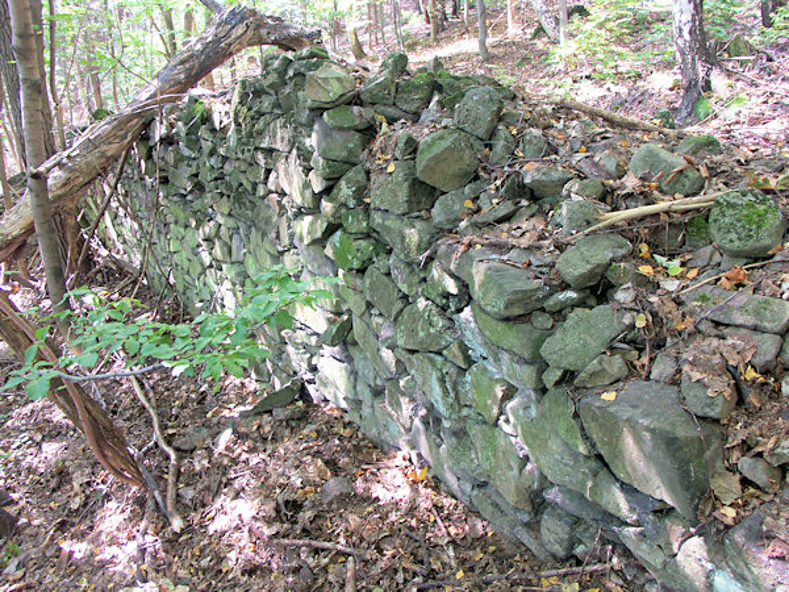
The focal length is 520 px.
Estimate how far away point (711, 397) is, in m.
1.540
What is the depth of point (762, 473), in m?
1.462
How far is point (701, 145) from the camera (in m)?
2.232
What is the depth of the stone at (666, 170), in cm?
209.8
